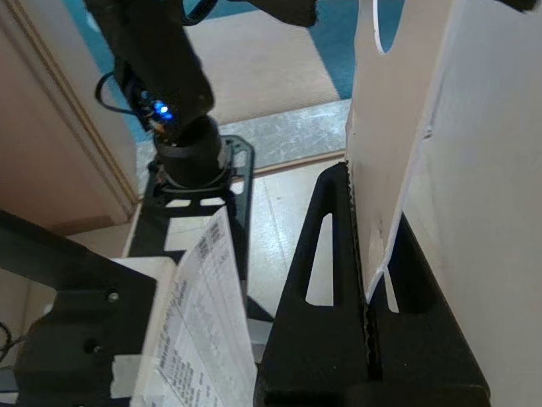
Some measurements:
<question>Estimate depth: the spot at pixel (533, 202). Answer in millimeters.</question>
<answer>560 mm</answer>
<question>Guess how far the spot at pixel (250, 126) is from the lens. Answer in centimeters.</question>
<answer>143.5 cm</answer>
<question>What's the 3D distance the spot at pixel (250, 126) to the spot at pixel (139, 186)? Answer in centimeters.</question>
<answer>40.5 cm</answer>
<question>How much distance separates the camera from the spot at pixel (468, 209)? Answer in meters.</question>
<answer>0.856 m</answer>
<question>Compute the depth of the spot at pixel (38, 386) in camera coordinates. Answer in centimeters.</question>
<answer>21.6 cm</answer>
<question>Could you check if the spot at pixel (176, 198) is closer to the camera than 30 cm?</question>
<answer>nope</answer>
